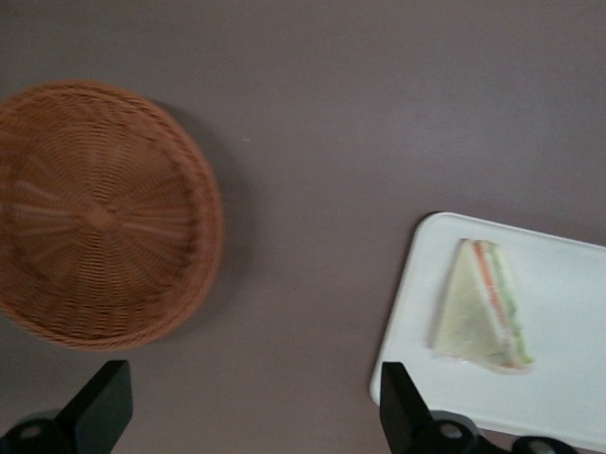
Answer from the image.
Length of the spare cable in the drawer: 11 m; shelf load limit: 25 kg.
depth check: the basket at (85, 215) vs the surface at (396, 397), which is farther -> The basket at (85, 215)
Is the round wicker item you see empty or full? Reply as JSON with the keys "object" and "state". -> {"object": "wicker basket", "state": "empty"}
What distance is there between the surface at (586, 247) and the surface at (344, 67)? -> 13.9 inches
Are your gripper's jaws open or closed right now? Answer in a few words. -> They are open.
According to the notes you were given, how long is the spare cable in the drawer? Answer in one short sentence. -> The spare cable in the drawer is 11 m long.
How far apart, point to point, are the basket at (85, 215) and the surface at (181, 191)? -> 4.7 inches
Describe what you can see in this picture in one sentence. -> A round brown wicker basket and a white tray holding a wrapped triangular sandwich sit on a plain grey-brown surface, with two black gripper fingers at the bottom edge.
